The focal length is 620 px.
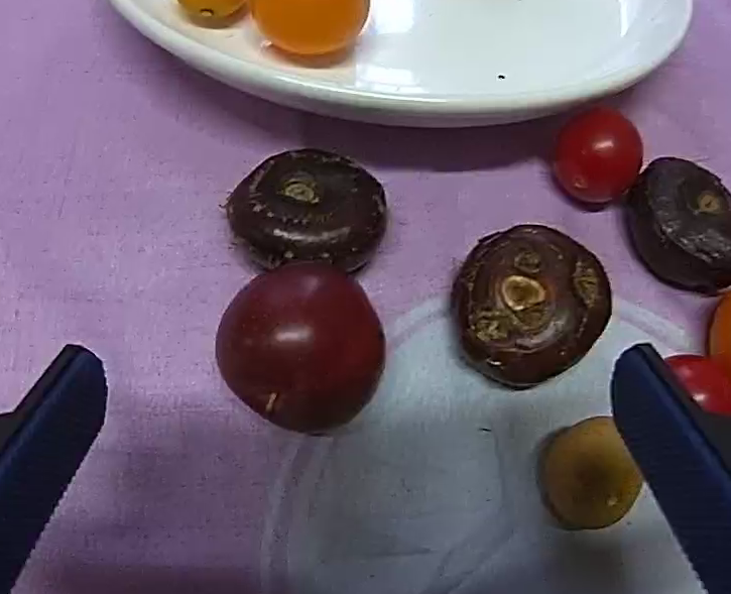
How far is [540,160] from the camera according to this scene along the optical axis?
0.198 m

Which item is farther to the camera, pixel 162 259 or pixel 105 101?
pixel 105 101

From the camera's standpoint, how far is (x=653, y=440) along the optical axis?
0.097 meters

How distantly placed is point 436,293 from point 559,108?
0.212 feet

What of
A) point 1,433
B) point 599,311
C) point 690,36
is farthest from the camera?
point 690,36

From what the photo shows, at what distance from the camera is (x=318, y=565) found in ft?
0.457

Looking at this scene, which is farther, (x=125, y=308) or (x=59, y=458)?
(x=125, y=308)

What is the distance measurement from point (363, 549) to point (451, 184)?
111 millimetres

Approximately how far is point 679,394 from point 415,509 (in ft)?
0.248

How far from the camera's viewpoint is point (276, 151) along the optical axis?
0.191 m

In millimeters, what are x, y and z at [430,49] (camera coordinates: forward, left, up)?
(210, -24, 88)

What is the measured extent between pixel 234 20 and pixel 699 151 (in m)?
0.184

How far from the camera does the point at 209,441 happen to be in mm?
151

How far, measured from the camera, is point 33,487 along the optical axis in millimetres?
84

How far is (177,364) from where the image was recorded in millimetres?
158

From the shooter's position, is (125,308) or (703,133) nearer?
(125,308)

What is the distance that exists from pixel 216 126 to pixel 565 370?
5.16 inches

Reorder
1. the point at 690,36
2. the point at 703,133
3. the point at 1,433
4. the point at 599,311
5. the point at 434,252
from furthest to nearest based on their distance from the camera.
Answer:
the point at 690,36 → the point at 703,133 → the point at 434,252 → the point at 599,311 → the point at 1,433

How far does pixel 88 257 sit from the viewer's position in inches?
6.61

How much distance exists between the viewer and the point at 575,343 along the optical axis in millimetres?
150

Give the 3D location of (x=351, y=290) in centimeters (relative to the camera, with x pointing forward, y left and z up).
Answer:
(14.1, 0.3, 0.1)

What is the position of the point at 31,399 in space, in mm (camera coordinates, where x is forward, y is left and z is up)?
(91, 54, -19)

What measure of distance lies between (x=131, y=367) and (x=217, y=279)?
35 mm
